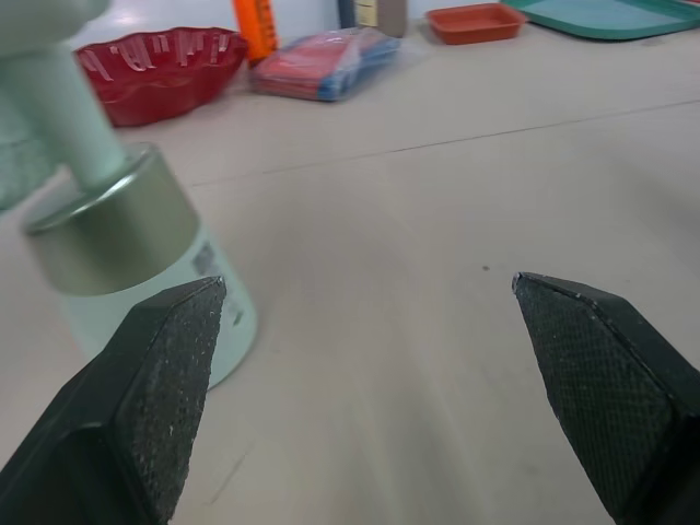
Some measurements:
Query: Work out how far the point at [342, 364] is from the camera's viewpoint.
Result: 200 millimetres
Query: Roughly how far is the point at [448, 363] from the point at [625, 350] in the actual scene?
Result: 133 millimetres
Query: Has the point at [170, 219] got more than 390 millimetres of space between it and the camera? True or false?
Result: false
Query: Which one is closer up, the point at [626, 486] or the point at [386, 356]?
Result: the point at [626, 486]
